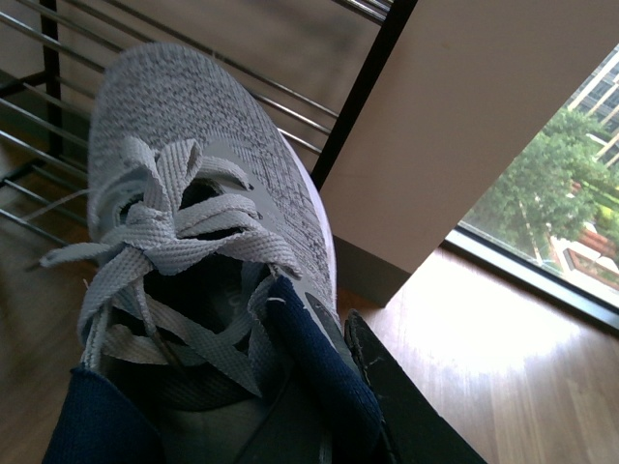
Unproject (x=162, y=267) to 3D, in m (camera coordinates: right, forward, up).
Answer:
(-0.032, 0.085, -0.007)

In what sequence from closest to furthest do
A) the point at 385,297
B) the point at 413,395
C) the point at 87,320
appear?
the point at 413,395 < the point at 87,320 < the point at 385,297

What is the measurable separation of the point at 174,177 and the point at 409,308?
0.779 metres

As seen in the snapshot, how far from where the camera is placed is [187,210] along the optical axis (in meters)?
0.094

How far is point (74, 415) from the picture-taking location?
7.5cm

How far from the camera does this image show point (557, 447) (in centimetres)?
71.3

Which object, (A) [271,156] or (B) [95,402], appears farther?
(A) [271,156]

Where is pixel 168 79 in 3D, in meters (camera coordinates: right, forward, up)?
(-0.056, 0.152, 0.062)

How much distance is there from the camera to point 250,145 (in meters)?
0.144

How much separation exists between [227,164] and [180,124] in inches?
1.35

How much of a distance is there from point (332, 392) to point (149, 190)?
64 mm

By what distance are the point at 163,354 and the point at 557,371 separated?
3.255 feet

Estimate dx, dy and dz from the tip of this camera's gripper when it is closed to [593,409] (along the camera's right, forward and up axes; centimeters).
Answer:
(59.5, 71.1, -34.6)

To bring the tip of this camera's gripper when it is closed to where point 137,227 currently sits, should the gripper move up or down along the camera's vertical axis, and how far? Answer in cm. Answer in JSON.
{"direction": "up", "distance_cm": 2.5}

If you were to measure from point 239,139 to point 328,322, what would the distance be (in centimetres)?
8.7

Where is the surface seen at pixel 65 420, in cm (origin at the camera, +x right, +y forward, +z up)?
(-4.8, 7.5, -3.6)

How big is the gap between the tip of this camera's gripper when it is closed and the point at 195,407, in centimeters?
4.4

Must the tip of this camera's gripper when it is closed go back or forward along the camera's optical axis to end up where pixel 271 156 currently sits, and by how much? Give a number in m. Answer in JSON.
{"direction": "forward", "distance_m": 0.045}

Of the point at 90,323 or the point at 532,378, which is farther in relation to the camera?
the point at 532,378

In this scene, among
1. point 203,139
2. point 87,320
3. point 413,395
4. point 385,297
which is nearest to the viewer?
point 413,395

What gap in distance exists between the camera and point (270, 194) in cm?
13.3

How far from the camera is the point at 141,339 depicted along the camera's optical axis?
96mm

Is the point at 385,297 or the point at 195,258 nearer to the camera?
the point at 195,258

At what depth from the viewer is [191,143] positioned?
10.5 cm

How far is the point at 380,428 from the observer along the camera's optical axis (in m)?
0.060

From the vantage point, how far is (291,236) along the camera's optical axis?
0.398 ft

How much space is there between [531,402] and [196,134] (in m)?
0.876
